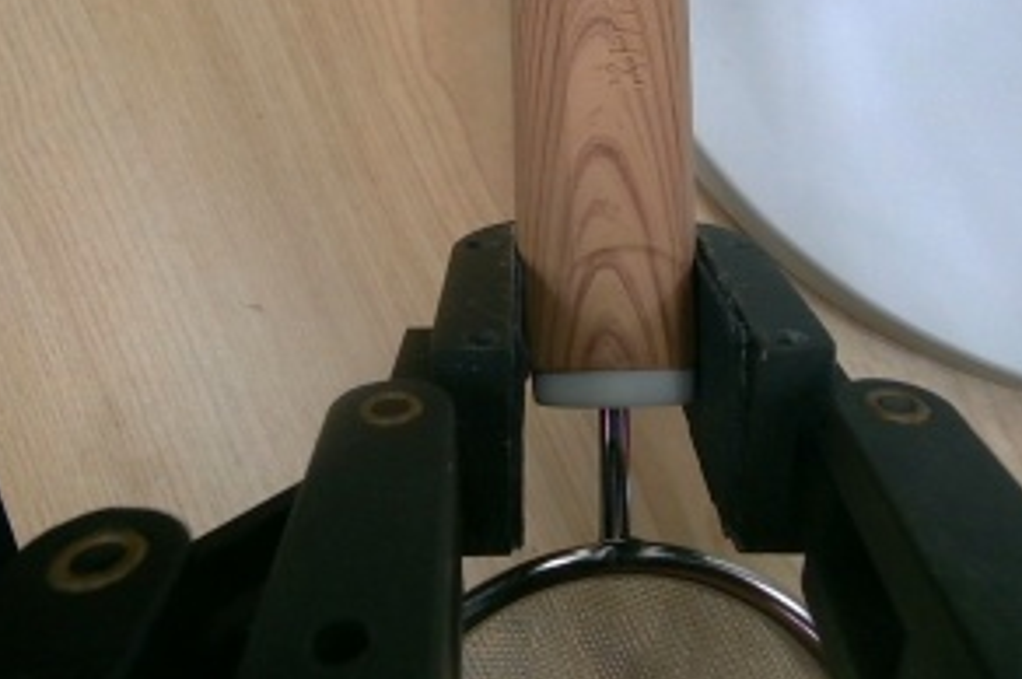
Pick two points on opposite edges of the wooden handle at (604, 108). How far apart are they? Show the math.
Actual size ≈ 2.2 cm
Endpoints: (516, 111), (687, 107)
Apparent size = √((687 - 516)² + (111 - 107)²) = 171 px
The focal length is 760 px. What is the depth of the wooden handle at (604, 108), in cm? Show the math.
Distance = focal length · actual size / apparent size = 760 · 2.2 / 171 = 9.8 cm
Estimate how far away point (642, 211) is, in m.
0.093
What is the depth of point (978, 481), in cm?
6.1
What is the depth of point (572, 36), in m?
0.094
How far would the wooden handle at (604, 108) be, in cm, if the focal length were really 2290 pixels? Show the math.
Distance = focal length · actual size / apparent size = 2290 · 2.2 / 171 = 29.5 cm
